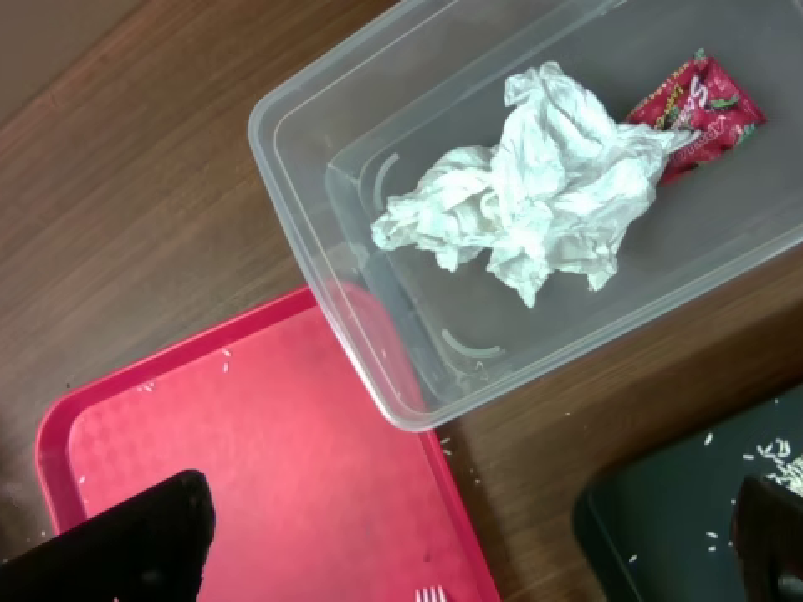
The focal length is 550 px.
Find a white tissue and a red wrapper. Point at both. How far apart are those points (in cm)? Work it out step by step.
White tissue: pixel (537, 198), depth ≈ 30.4 cm
Red wrapper: pixel (698, 101), depth ≈ 30.7 cm
Difference in the image plane ≈ 10.8 cm
Depth difference = 30.7 - 30.4 = 0.3 cm
Distance = sqrt(difference in the image plane^2 + depth difference^2) = sqrt(10.8^2 + 0.3^2) = 10.8 cm
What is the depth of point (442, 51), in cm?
30.9
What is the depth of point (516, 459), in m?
0.344
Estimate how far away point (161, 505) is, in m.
0.080
